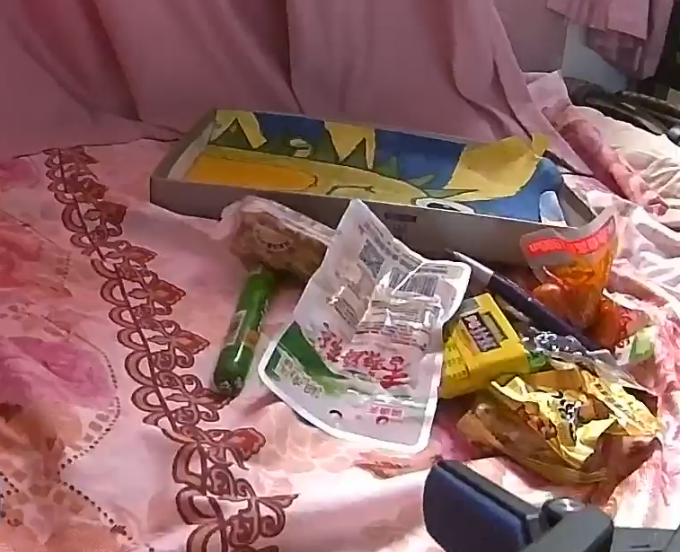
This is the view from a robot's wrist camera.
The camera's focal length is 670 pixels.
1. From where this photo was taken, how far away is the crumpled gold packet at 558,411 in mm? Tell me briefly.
Approximately 324mm.
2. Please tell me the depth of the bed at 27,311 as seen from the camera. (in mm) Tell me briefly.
Estimated at 358mm.
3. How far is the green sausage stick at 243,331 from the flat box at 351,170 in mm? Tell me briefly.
approx 328mm
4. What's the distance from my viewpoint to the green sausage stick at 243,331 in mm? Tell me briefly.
372mm from the camera.
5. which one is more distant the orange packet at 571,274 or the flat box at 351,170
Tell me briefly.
The flat box, I'd say.
